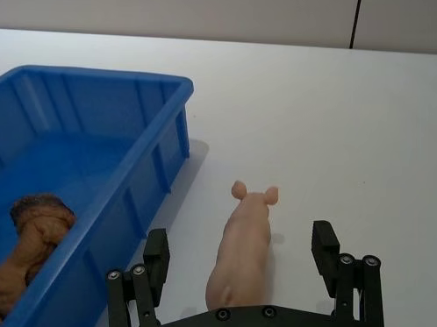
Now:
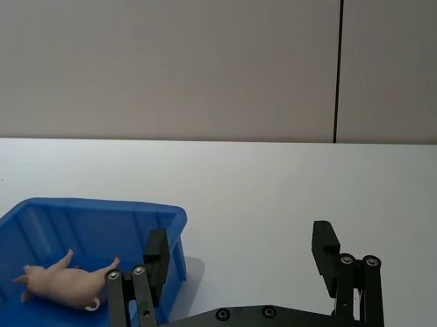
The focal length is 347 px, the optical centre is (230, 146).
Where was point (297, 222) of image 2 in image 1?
[306, 114]
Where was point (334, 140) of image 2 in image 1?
[351, 46]
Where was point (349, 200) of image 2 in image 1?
[363, 99]
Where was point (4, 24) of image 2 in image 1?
out of view
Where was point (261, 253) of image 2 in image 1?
[267, 139]
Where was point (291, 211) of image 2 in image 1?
[301, 105]
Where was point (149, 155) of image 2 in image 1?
[153, 50]
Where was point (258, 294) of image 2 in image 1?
[263, 173]
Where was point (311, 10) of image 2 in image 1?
out of view
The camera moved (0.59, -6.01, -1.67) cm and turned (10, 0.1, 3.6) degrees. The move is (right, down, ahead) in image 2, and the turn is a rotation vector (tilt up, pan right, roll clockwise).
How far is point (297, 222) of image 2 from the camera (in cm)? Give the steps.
In image 1: (306, 114)
Lens distortion: small
With the camera's turn undone = (306, 114) rotated by (-10, -0.1, -3.6) degrees = (305, 170)
Shift in y = 170 − 222 = -52 px
Pixels from centre = 170 − 146 = 24 px
Depth = (focal length × move down − pixels from centre × move ahead) / shift = (347 × (-6.01) − 24 × (-1.67)) / (-52) = (-2085.47 − (-40.08)) / (-52) = -2045.39 / (-52) = 39.3 cm
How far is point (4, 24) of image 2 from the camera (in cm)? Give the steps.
In image 1: out of view, so can't triangulate
Depth by eye ≈ 56.6 cm
